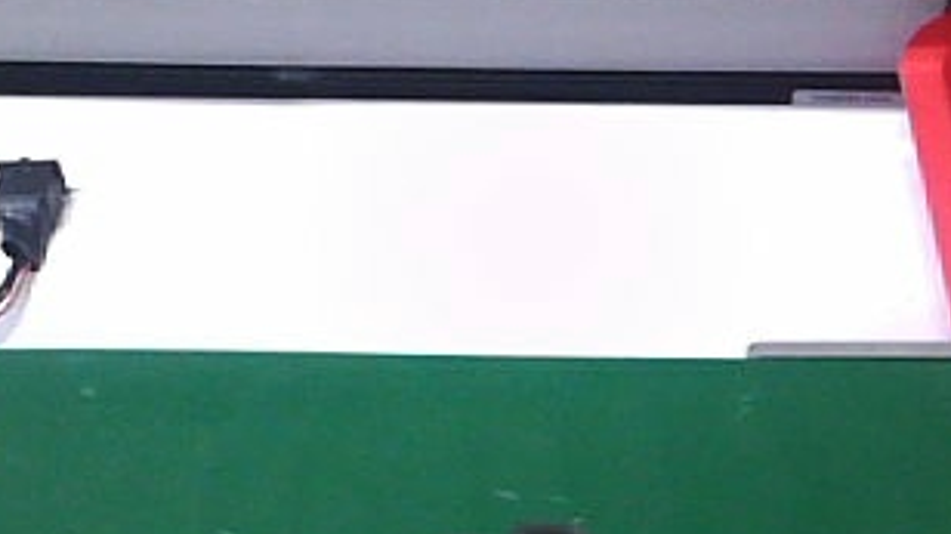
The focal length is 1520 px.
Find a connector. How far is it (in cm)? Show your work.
Location: (29, 192)
Endpoints: (30, 162), (30, 270)
Size in the image = 270 − 162 = 108 px
True size ≈ 3.7 cm
Depth = focal length × true size ÷ size in the image = 1520 × 3.7 ÷ 108 = 52.1 cm
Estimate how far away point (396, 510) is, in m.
0.334
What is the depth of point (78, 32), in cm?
53.6
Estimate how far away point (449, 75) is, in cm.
54.0
